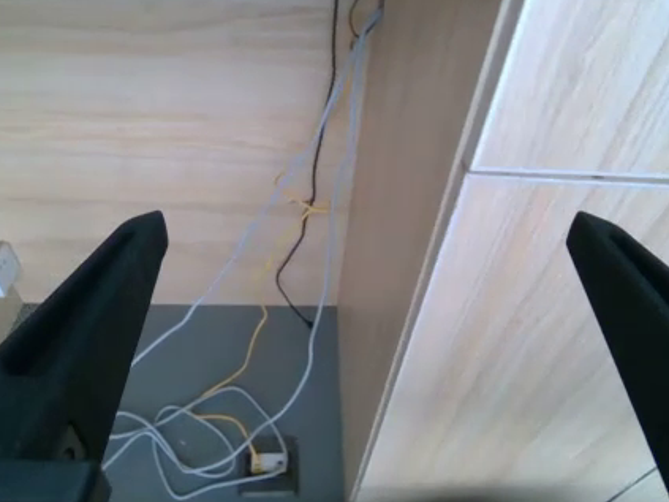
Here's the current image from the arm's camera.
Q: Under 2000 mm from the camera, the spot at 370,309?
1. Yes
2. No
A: 1.
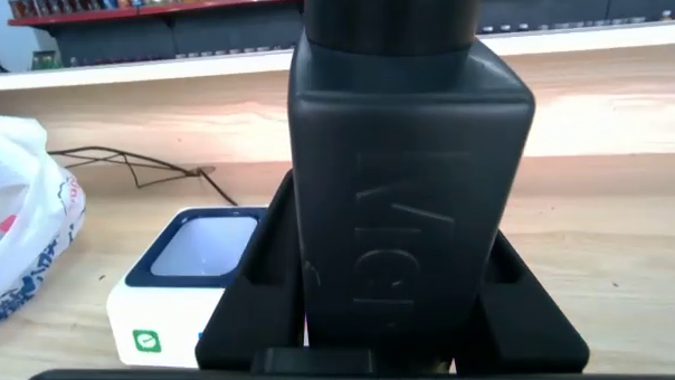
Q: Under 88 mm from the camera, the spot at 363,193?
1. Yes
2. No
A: 1.
